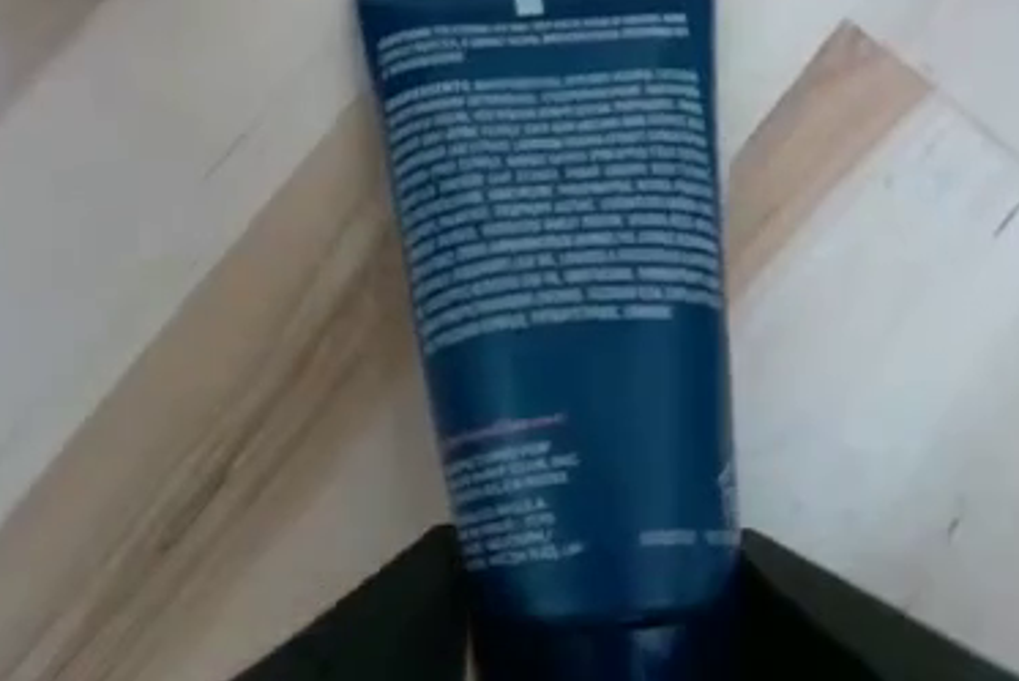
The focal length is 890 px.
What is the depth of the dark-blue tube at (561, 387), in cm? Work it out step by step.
Actual span ≈ 3.1 cm
Opposite edges: (429, 396), (726, 378)
Span in the image = sqrt((726 - 429)^2 + (396 - 378)^2) = 298 px
Depth = focal length * actual span / span in the image = 890 * 3.1 / 298 = 9.3 cm
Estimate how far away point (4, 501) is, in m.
0.101
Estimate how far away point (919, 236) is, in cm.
11.0
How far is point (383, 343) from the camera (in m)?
0.105
